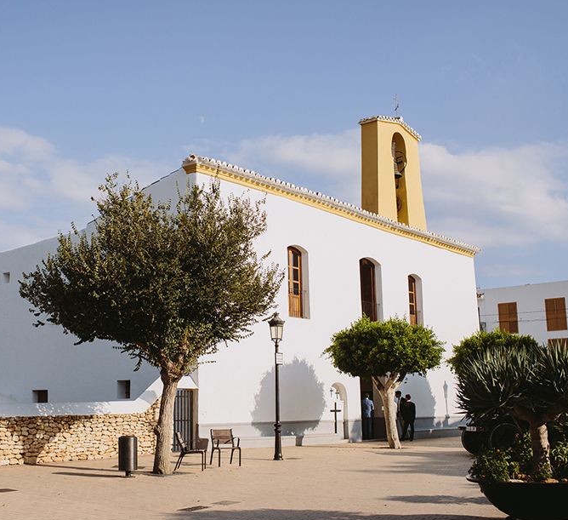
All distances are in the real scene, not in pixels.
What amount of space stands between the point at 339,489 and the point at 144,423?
776 cm

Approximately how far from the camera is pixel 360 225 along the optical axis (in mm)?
24588

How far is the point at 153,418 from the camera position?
1758cm

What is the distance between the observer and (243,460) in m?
16.0

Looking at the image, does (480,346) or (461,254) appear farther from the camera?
(461,254)

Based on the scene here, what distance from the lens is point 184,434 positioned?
18250 mm

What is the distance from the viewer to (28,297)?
14425mm

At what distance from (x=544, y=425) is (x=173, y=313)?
726cm

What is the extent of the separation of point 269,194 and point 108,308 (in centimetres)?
868

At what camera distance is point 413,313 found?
89.5ft

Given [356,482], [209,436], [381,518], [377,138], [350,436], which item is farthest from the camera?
[377,138]

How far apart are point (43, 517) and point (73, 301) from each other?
17.2 feet

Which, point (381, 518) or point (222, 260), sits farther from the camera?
point (222, 260)

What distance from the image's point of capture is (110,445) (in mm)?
17112

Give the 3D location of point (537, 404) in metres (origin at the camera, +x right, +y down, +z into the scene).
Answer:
(2.72, 1.55, 7.59)

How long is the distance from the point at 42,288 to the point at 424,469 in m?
8.27

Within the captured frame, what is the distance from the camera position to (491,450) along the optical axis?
7.69 meters

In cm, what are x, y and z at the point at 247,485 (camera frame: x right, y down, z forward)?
(-59, 371, 1171)

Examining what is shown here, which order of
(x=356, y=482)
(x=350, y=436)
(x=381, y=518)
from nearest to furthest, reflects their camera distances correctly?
(x=381, y=518) < (x=356, y=482) < (x=350, y=436)

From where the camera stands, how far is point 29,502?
33.7ft

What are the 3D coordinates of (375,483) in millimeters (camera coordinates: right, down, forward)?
(1504, 3677, 11690)

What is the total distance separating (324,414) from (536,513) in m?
14.7

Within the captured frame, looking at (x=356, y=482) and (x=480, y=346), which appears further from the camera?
(x=480, y=346)
